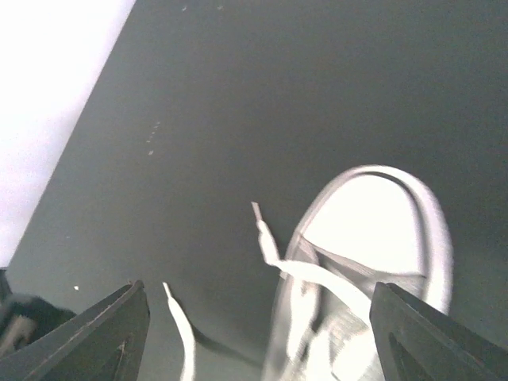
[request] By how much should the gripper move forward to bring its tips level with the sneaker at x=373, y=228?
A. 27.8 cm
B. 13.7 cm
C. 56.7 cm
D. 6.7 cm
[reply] D
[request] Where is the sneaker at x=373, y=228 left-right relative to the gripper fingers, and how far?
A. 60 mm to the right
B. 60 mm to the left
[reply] A
